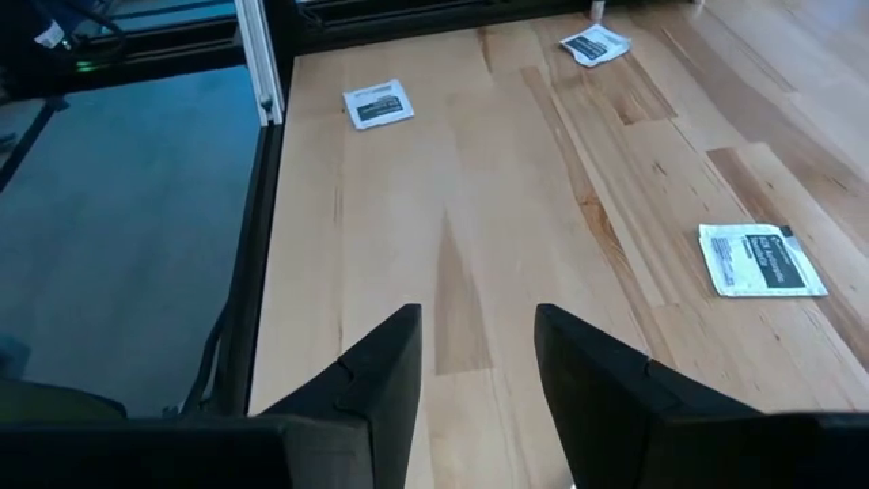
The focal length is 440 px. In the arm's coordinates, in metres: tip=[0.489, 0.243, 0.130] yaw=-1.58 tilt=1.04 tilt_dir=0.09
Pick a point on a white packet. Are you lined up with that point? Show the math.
White packet: pixel (758, 265)
Going straight down, the gripper lands at: (508, 451)
Gap right in the picture ~ 0.154 m
Gap up in the picture ~ 0.096 m
Picture right, in the arm's axes = (cos(yaw), sin(yaw)) = (cos(-1.58), sin(-1.58)) = (-0.009, -1.000)
Picture up, in the arm's axes = (-sin(yaw), cos(yaw)) = (1.000, -0.009)
Move = gap right * picture right + gap up * picture up = 0.154 * (-0.009, -1.000) + 0.096 * (1.000, -0.009) = (0.095, -0.155) m
New position = tip + move = (0.489, 0.243) + (0.095, -0.155) = (0.584, 0.088) m
Length of the move = sqrt(0.095**2 + (-0.155)**2) = 0.182 m
Lined up (within 0.02 m)? 0.182 >= 0.02, so no
